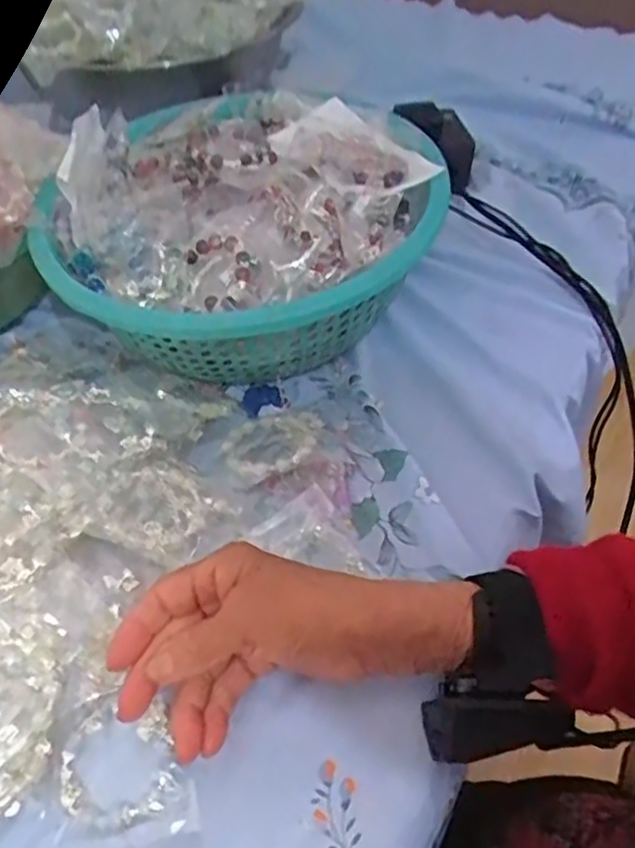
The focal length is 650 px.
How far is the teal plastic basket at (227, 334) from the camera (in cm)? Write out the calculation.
Edge pixels: (38, 272), (449, 195)
Real size ≈ 31.4 cm
Apparent size = √((449 - 38)² + (272 - 195)²) = 418 px
Depth = focal length · real size / apparent size = 650 · 31.4 / 418 = 48.8 cm
